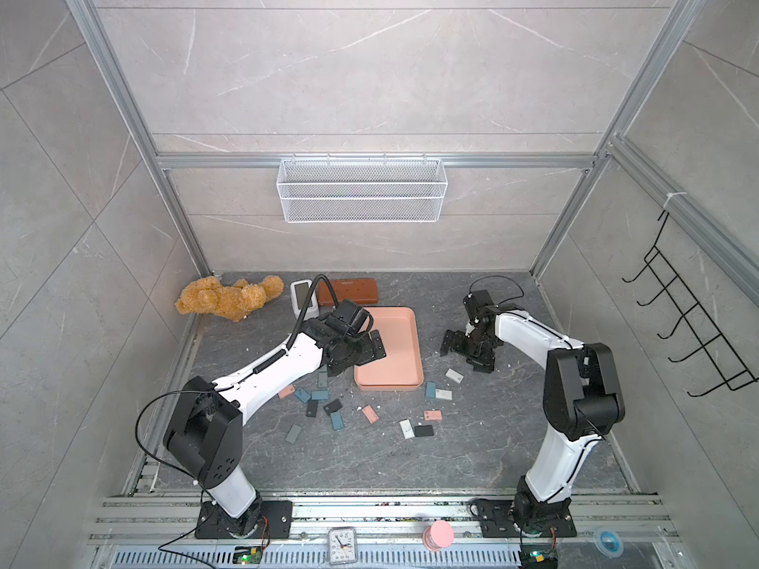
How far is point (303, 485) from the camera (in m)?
0.802
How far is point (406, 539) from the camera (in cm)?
73.9
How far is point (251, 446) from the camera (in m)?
0.860
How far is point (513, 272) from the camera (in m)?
1.248
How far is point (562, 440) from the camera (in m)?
0.546
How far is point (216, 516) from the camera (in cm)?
75.4
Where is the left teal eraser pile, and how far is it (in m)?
(300, 394), 0.933 m
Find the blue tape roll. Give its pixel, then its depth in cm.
(608, 542), 73.4 cm
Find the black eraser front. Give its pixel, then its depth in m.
(420, 430), 0.887 m
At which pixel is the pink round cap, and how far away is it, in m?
(439, 534), 0.655 m
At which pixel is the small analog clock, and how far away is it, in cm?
(342, 543), 70.9 cm
